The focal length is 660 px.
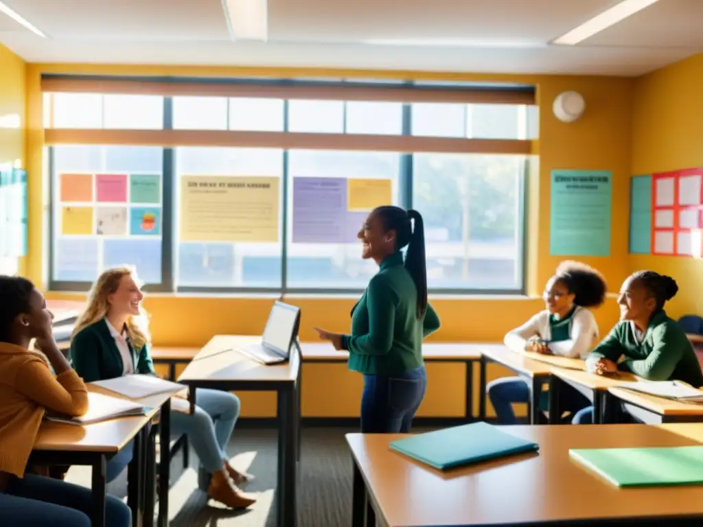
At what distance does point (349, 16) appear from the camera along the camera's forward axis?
3688 millimetres

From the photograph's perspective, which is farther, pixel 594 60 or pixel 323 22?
pixel 594 60

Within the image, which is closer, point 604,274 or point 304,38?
point 304,38

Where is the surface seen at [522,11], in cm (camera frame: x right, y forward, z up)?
(92, 357, 136)

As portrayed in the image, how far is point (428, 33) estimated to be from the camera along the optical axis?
4.00m

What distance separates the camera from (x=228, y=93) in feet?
16.1

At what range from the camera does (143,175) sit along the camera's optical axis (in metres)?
5.00

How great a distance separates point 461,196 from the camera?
5195 mm

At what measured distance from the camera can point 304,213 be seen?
505 cm

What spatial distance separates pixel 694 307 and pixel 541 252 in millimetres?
1130

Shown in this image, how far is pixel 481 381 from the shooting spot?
14.4 feet

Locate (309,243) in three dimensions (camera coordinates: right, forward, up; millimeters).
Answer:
(-320, 5090, 156)

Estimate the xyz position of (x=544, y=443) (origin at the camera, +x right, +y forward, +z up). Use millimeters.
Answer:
(596, 2047, -558)

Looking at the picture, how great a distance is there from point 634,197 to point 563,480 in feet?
12.8

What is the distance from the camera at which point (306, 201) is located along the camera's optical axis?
505 cm

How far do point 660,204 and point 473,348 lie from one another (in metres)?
1.71

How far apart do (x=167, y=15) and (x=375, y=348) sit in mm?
2360

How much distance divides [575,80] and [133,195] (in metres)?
3.47

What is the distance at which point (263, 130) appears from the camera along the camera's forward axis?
4938 millimetres

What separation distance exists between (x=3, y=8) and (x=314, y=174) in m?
2.29
